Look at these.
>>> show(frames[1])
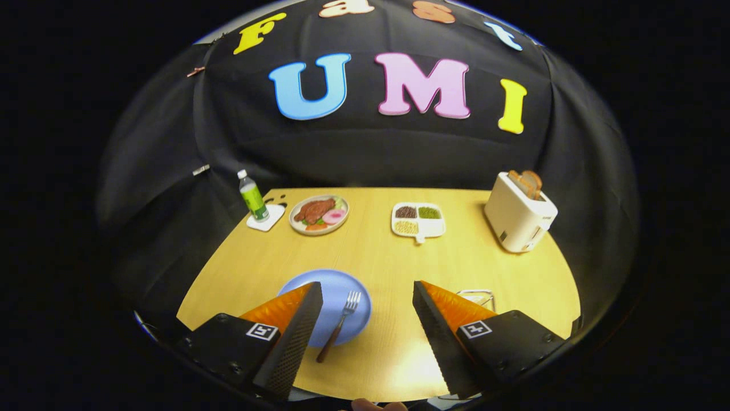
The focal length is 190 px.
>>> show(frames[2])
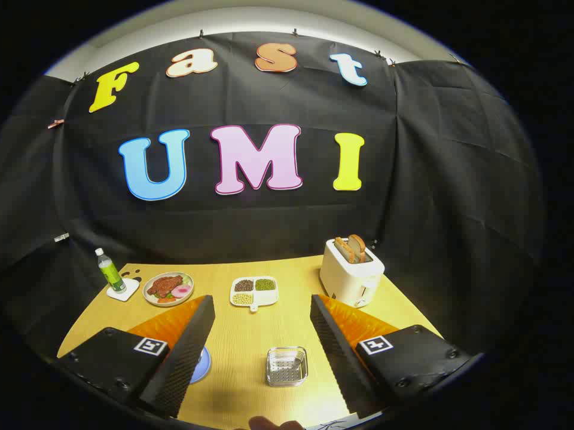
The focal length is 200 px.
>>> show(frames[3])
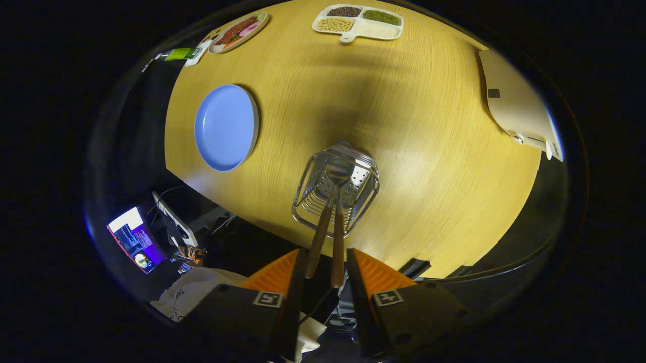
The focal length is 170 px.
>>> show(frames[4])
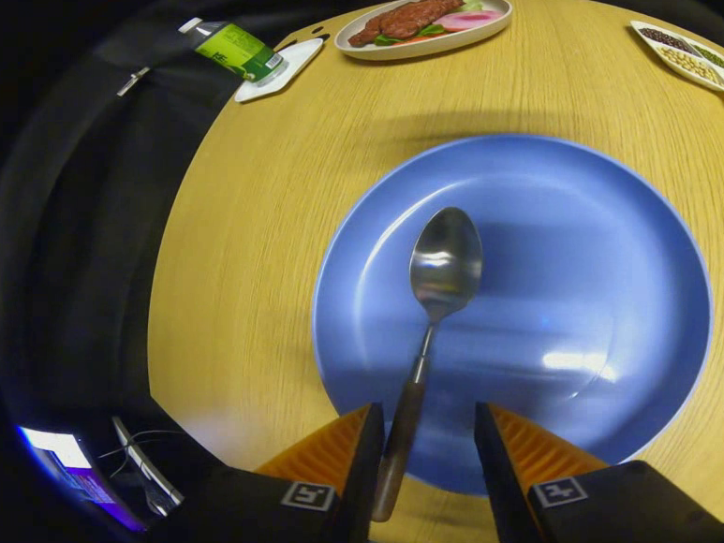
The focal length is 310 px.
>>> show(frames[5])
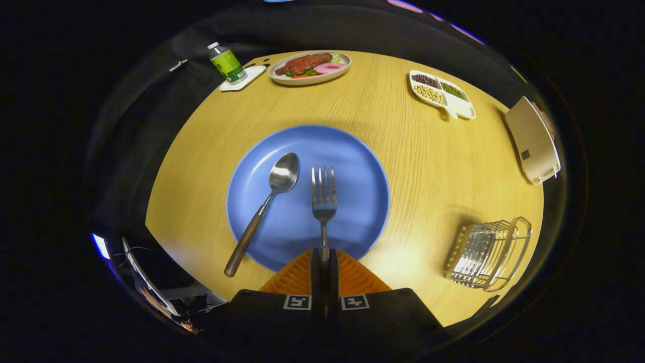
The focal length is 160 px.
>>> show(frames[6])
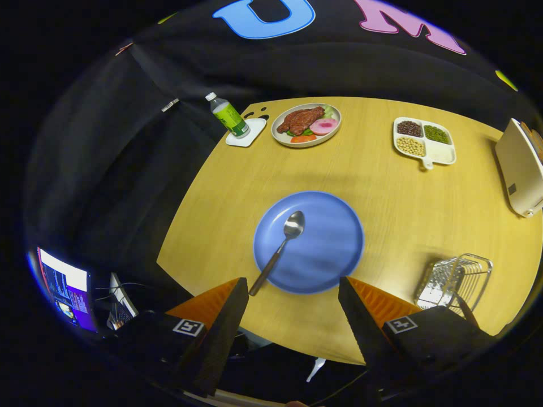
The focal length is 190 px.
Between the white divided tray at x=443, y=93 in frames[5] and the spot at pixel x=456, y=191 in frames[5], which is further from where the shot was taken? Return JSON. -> {"value": "white divided tray at x=443, y=93 in frames[5]"}
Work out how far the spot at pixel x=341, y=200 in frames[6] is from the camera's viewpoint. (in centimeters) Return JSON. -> {"value_cm": 31.8}
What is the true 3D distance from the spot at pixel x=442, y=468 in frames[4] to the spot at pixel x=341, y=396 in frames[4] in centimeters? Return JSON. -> {"value_cm": 7.3}
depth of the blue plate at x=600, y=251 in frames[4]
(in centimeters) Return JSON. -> {"value_cm": 12.0}
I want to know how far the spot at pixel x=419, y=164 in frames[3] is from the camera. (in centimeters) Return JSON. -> {"value_cm": 21.5}
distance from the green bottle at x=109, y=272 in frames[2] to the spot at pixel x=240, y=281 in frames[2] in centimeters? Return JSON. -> {"value_cm": 51.5}
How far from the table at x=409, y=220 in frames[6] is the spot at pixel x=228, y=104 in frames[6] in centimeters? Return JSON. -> {"value_cm": 58.4}
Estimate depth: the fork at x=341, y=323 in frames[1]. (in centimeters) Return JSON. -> {"value_cm": 29.3}
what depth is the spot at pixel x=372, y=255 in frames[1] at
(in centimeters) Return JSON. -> {"value_cm": 45.4}
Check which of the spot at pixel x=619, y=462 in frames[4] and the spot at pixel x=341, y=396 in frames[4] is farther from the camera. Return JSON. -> {"value": "spot at pixel x=341, y=396 in frames[4]"}
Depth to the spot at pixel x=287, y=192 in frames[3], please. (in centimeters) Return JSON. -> {"value_cm": 30.5}
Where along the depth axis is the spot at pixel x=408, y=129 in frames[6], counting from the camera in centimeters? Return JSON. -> {"value_cm": 33.0}
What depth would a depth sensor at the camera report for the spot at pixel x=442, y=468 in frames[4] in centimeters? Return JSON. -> {"value_cm": 12.7}
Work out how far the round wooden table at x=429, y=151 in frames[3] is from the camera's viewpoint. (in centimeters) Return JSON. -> {"value_cm": 20.3}
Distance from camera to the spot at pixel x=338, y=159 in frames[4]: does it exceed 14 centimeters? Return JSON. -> {"value": true}
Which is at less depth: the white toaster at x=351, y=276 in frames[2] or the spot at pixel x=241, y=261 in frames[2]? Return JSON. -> {"value": "white toaster at x=351, y=276 in frames[2]"}
